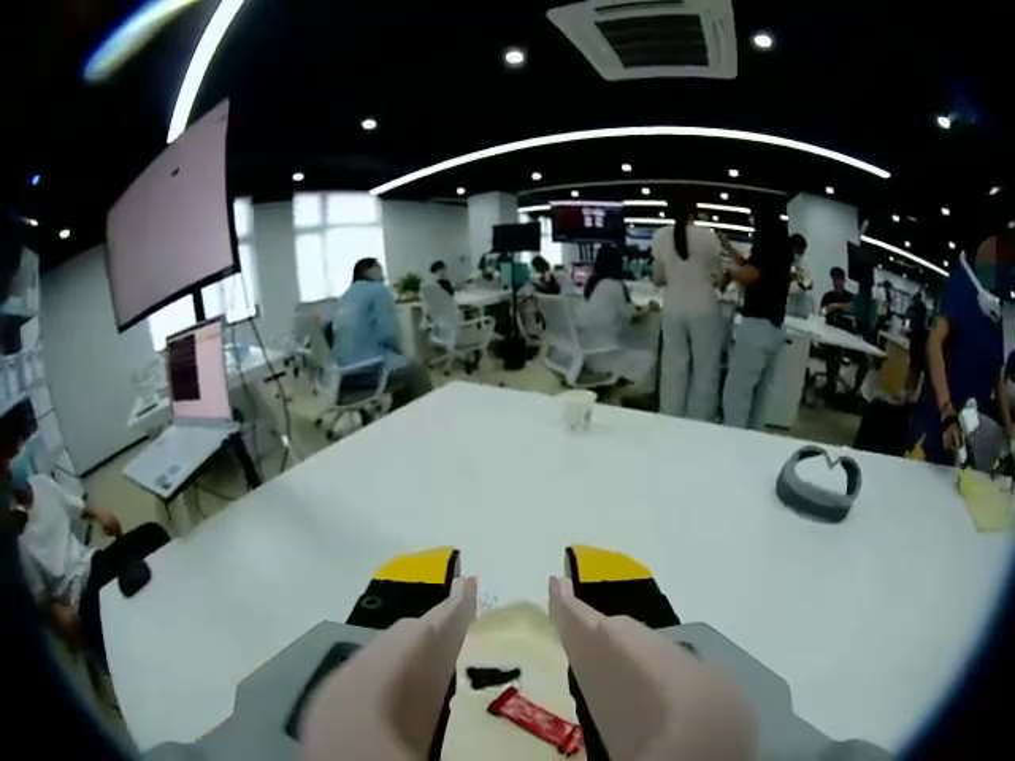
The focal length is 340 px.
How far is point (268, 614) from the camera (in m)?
0.275
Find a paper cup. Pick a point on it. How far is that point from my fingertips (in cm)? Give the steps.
Where the fingertips would meet: pixel (541, 529), depth ≈ 12.8 cm
Paper cup: pixel (576, 403), depth ≈ 68.8 cm
Forward = object depth − fingertip depth = 68.8 − 12.8 = 56.0 cm
Right of the fingertips ≈ 11.9 cm
Down from the fingertips ≈ -3.3 cm
Total distance = √(forward² + right² + down²) = √(56.0² + 11.9² + (-3.3)²) = 57.3 cm
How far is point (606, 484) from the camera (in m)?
0.538
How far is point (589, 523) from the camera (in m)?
0.453
